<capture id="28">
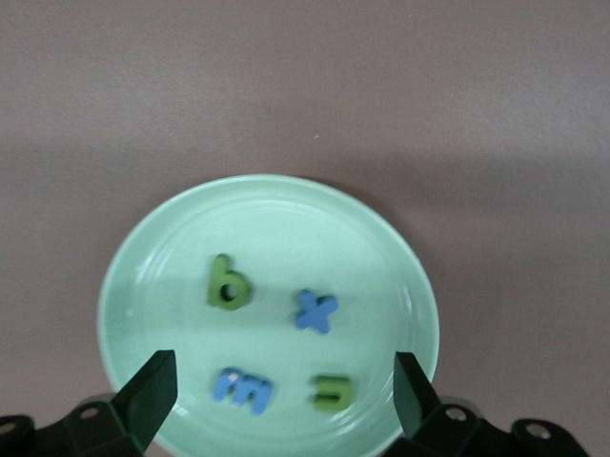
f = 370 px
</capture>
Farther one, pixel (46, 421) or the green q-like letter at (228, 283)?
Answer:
pixel (46, 421)
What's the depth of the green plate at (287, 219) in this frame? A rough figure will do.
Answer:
0.22 metres
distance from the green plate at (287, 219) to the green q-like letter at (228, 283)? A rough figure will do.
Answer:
0.05 metres
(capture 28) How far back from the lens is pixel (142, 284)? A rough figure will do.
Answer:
0.23 metres
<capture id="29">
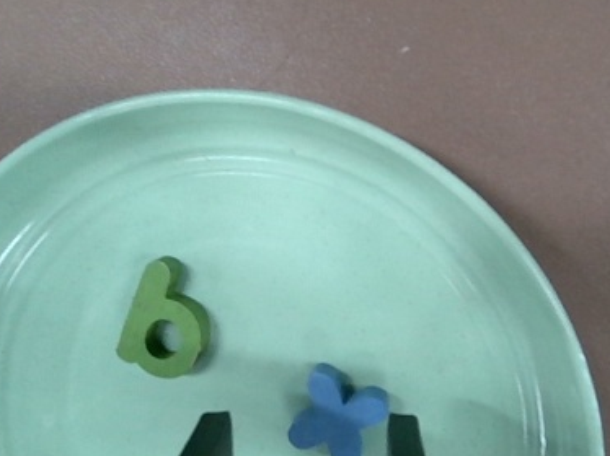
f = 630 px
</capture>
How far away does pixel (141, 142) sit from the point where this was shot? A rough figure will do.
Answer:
0.18 metres
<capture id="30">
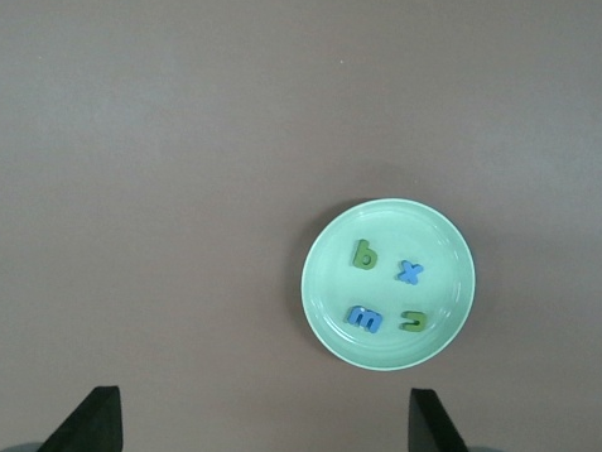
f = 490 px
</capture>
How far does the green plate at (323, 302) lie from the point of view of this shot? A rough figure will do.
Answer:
0.57 metres
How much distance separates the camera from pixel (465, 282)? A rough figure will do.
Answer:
0.57 metres
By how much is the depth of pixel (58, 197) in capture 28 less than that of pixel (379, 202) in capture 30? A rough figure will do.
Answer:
0.31 metres
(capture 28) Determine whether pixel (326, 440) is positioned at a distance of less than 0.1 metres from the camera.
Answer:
no
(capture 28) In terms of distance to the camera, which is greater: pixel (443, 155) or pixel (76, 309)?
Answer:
pixel (76, 309)
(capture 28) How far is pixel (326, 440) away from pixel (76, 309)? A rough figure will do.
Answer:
0.19 metres
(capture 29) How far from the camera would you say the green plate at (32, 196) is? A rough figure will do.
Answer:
0.18 metres
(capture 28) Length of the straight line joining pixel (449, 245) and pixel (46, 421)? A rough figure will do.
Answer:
0.31 metres
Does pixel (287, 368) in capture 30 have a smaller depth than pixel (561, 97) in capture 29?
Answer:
no
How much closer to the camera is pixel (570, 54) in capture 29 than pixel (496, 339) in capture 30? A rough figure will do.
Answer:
0.43 metres
